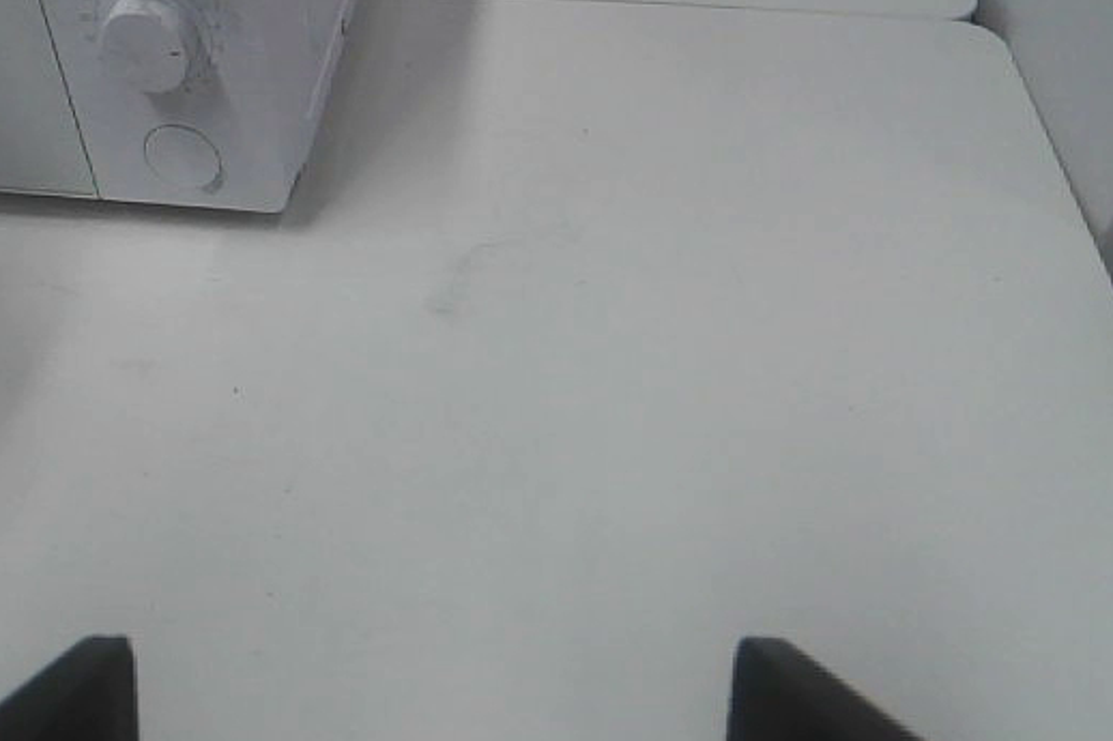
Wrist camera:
Question: After a pan to centre the round recessed button at pixel (181, 155) that stops halfway, on which side of centre does the round recessed button at pixel (181, 155) remain, right or left?
[a] right [b] left
Answer: [b]

Question: With sorted(objs, key=lambda o: o.x), would the microwave at pixel (162, 80) appear after or before a detection at the image's centre column?
[a] before [b] after
Answer: [a]

